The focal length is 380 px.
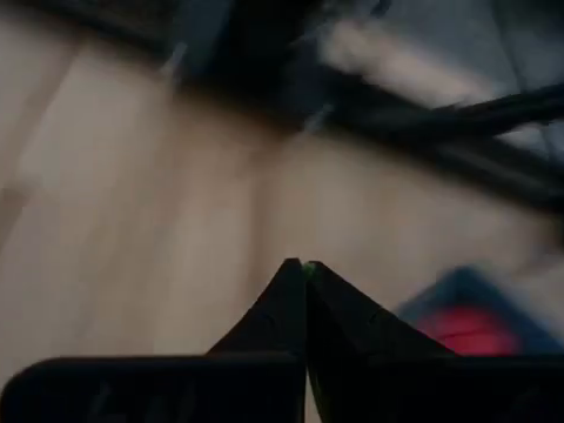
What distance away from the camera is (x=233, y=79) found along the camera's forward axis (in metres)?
0.279

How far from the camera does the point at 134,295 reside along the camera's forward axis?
0.187 m

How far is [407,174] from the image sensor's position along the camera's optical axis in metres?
0.327

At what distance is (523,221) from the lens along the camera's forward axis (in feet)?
1.206

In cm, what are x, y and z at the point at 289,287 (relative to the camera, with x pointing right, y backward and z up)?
(0.2, -8.6, -1.7)

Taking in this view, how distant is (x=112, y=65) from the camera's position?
10.09 inches

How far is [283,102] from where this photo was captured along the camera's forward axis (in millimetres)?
290

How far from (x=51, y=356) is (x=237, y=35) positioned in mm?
222

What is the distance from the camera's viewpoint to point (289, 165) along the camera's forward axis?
276 mm

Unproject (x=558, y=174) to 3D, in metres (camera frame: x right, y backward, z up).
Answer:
(0.280, -0.392, 0.038)

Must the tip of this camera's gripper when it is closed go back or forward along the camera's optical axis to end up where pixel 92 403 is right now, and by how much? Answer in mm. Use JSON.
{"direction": "back", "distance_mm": 75}

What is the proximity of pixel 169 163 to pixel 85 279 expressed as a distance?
0.283 ft

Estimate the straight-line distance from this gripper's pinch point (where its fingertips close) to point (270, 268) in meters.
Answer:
0.120

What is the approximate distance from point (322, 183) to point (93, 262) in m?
0.162

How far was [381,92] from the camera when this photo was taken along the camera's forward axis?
331mm

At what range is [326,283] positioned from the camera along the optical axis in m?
0.089

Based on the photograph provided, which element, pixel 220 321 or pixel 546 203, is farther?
pixel 546 203

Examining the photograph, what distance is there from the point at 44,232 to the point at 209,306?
0.299 ft

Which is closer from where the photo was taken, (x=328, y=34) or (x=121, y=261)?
(x=121, y=261)

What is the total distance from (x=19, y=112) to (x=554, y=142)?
19.58 inches

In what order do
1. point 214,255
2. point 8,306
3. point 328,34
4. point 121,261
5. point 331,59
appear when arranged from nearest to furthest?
point 8,306 < point 121,261 < point 214,255 < point 331,59 < point 328,34

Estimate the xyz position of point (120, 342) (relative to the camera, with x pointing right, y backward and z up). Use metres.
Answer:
(-0.076, -0.174, -0.061)

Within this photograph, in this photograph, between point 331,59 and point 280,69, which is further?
point 331,59

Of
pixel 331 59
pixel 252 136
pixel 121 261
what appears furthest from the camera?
pixel 331 59

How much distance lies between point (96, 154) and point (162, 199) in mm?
46

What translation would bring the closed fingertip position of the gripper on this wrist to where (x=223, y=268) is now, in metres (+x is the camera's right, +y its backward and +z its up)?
(-0.040, -0.105, -0.012)

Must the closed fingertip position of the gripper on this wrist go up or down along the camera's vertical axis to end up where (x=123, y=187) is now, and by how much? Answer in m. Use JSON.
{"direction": "up", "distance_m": 0.034}
